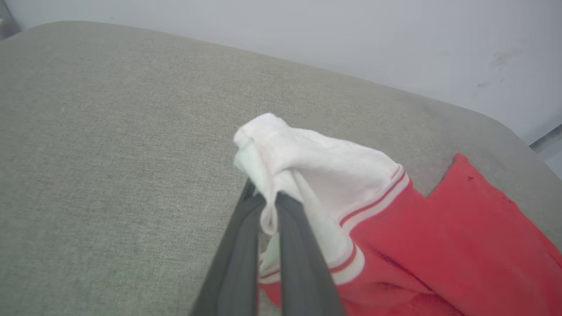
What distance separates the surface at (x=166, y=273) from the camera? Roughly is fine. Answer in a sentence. The distance from the camera to the surface at (x=166, y=273) is 16 cm.
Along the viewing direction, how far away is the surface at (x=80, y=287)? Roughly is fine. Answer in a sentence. The estimated depth of the surface at (x=80, y=287) from the camera is 14 cm.
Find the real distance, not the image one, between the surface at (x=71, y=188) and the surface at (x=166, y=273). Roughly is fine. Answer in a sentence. The vector from the surface at (x=71, y=188) to the surface at (x=166, y=273) has a length of 11 cm.
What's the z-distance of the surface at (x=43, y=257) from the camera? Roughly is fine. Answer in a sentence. The distance between the lens and the surface at (x=43, y=257) is 14 cm.
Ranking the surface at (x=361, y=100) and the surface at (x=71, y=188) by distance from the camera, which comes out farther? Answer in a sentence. Ranking the surface at (x=361, y=100) and the surface at (x=71, y=188) by depth, the farther comes out as the surface at (x=361, y=100).
